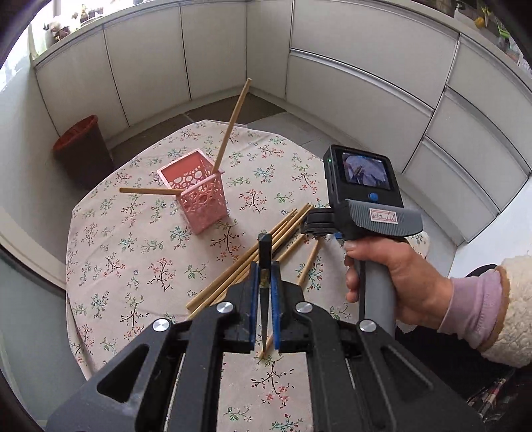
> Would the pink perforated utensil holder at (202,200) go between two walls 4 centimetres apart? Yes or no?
No.
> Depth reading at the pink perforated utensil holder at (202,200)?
28.7 centimetres.
